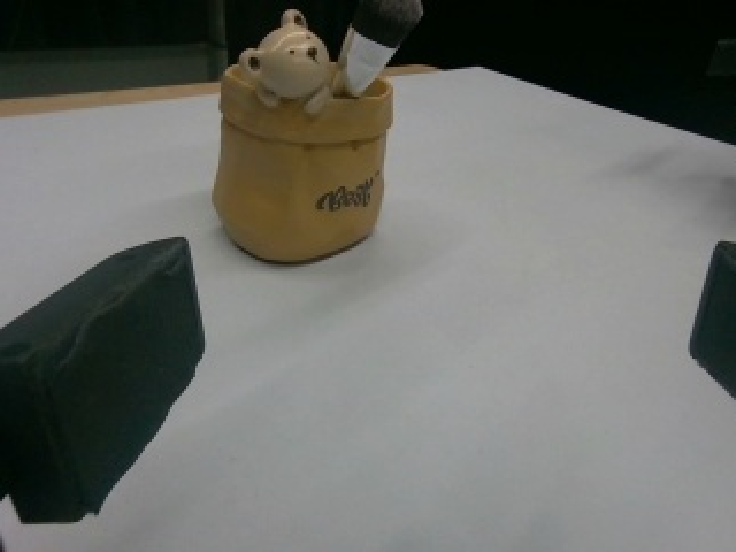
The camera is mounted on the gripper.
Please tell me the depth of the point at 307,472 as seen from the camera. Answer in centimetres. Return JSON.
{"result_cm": 15.2}

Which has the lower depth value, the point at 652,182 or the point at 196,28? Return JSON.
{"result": "point at 652,182"}

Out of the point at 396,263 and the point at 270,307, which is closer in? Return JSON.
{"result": "point at 270,307"}

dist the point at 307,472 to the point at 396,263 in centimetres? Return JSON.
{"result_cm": 12.7}

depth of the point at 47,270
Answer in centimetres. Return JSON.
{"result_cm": 22.4}

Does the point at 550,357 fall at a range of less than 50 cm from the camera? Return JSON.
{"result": true}

